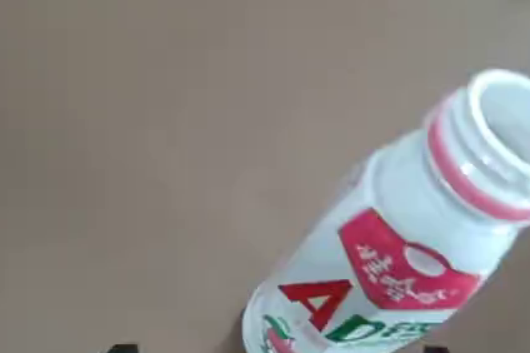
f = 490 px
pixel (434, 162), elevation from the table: 173mm
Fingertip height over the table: 114mm
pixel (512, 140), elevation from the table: 180mm
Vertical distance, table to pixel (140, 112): 0mm
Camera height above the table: 268mm
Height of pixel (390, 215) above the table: 152mm
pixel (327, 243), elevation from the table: 121mm
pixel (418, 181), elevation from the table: 165mm
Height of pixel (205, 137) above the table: 0mm
